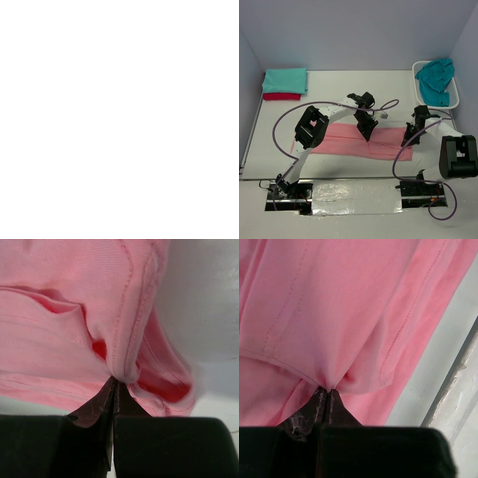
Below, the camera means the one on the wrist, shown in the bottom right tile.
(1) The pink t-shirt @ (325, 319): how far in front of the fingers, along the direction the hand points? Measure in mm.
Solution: Approximately 16 millimeters.
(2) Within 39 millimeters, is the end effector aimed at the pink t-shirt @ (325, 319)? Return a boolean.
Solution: False
